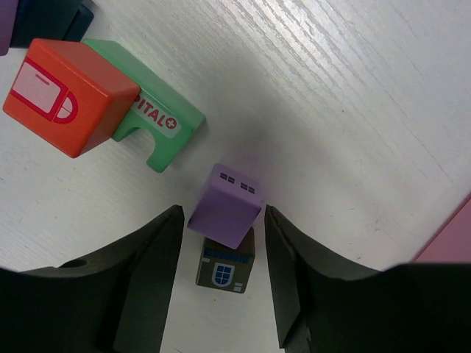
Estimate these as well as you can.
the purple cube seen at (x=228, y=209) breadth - 29 millimetres
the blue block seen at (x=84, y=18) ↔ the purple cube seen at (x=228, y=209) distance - 113 millimetres
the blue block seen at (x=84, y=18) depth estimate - 133 millimetres
